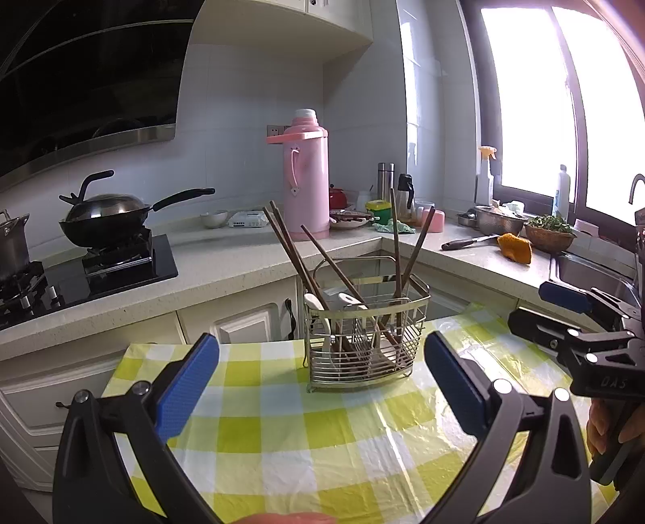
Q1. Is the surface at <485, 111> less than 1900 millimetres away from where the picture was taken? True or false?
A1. True

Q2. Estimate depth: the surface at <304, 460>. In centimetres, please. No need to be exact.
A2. Maybe 22 centimetres.

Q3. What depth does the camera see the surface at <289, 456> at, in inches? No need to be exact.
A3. The depth is 9 inches.

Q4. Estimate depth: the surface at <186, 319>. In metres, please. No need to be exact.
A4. It's roughly 0.46 metres from the lens.

